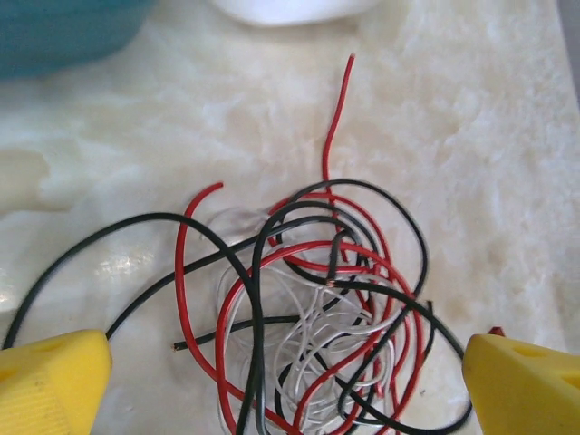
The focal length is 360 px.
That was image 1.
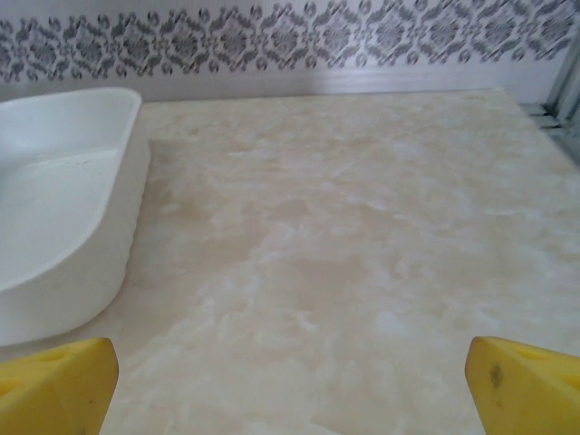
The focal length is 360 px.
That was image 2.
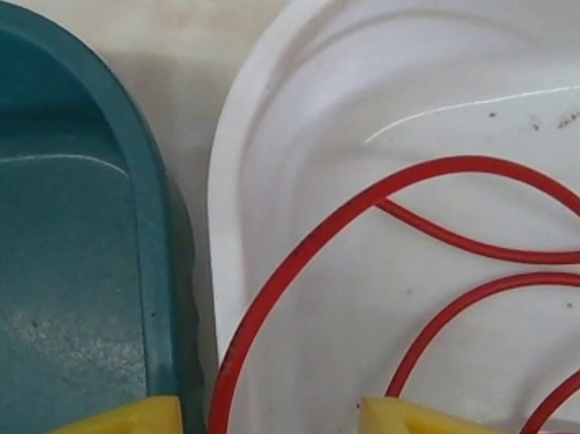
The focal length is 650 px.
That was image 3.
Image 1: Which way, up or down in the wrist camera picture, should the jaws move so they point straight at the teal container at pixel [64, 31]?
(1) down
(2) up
(2) up
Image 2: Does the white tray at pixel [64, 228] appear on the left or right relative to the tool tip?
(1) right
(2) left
(2) left
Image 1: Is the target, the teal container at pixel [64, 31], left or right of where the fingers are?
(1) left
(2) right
(1) left
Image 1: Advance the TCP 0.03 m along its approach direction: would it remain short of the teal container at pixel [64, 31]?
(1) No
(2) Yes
(2) Yes
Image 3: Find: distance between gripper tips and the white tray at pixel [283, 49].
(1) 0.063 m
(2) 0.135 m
(1) 0.063 m
